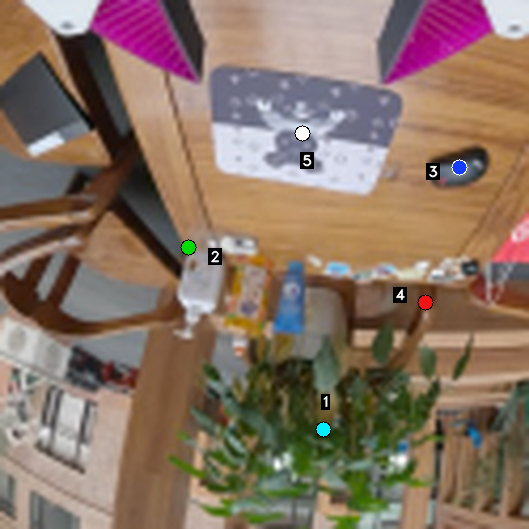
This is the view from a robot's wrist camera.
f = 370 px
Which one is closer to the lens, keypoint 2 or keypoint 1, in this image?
Keypoint 2, I think.

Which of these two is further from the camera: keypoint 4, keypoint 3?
That's keypoint 4.

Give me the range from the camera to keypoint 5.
19.4 in.

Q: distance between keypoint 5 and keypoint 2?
I get 17.7 in.

